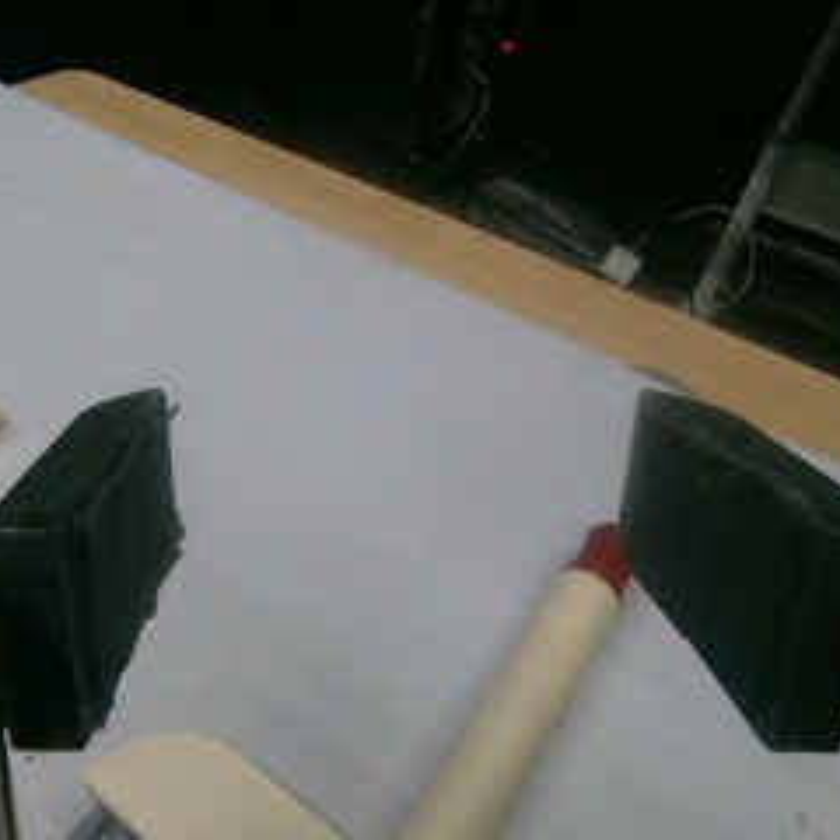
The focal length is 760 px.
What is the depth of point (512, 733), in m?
0.214
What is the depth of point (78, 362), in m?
0.343
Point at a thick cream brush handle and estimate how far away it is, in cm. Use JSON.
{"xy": [491, 761], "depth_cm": 20.8}
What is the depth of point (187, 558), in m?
0.270
